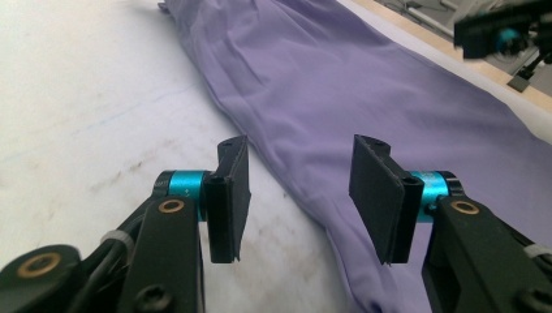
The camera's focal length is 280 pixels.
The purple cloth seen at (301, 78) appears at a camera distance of 22.9 cm.
